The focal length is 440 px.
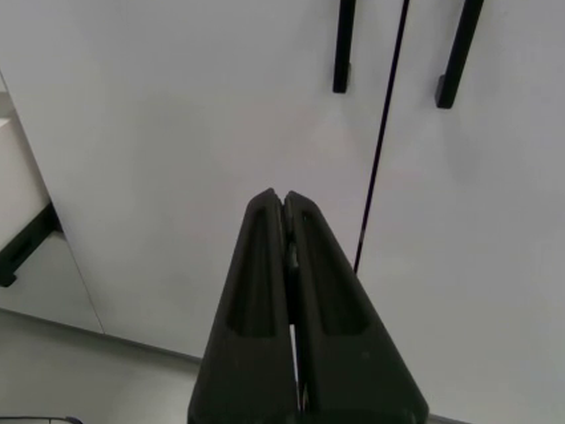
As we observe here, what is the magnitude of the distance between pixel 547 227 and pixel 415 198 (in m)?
0.107

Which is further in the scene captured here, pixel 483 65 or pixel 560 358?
pixel 560 358

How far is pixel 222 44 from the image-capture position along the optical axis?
34.5 cm

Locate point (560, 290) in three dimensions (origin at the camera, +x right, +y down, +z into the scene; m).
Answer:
(0.253, 0.072, 0.406)

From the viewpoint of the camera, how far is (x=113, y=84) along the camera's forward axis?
1.271 feet

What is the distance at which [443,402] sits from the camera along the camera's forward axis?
56.8 centimetres

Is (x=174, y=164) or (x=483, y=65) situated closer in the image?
(x=483, y=65)

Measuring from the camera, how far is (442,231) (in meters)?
0.399

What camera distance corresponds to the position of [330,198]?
408mm

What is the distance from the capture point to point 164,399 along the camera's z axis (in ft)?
2.323

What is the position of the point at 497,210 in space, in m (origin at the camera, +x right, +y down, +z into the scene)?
(0.180, -0.001, 0.371)

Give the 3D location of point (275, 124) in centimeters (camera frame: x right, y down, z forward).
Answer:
(-0.6, -7.6, 37.9)

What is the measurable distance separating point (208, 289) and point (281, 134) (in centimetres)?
25.9

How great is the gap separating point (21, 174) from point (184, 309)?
0.884ft

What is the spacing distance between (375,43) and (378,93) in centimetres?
3.8

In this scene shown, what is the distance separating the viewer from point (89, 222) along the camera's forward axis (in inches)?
20.45

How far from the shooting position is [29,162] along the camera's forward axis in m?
0.488

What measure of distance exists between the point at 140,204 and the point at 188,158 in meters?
0.097

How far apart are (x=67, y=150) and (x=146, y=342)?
353 millimetres

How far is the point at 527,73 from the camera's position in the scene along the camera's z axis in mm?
301

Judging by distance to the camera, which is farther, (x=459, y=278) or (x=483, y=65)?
(x=459, y=278)
